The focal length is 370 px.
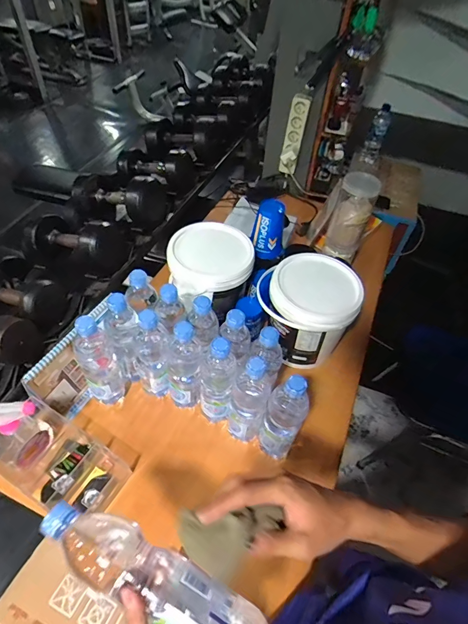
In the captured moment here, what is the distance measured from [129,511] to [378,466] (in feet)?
4.092

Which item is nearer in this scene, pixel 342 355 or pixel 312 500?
pixel 312 500

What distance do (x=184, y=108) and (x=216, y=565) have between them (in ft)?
5.770

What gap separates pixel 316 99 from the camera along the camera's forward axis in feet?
4.507

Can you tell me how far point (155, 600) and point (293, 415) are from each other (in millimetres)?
320

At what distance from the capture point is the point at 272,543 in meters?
0.316

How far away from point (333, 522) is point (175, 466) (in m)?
0.422

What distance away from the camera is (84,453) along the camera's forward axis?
70.1 cm

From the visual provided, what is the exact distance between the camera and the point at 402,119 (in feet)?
6.600

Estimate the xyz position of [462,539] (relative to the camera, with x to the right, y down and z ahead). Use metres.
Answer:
(0.232, 0.231, 0.373)

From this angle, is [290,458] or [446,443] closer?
[290,458]

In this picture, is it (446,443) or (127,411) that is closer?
(127,411)

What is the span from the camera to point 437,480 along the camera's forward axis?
1569mm

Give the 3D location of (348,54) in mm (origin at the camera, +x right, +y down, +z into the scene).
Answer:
(427, -960, 1369)

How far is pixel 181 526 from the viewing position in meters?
0.312

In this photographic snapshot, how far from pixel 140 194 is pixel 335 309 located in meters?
0.642

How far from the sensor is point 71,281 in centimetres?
99.9

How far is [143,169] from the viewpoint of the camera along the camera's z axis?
127.4 cm

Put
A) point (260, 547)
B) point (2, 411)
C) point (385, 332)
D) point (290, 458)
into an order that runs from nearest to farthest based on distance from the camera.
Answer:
point (260, 547)
point (2, 411)
point (290, 458)
point (385, 332)

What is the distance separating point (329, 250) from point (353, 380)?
39.7cm

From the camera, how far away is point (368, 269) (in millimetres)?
1426

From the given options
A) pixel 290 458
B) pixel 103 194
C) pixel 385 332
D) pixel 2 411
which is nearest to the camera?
pixel 2 411

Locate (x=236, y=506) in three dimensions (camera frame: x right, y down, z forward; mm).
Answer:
(2, 169, 319)
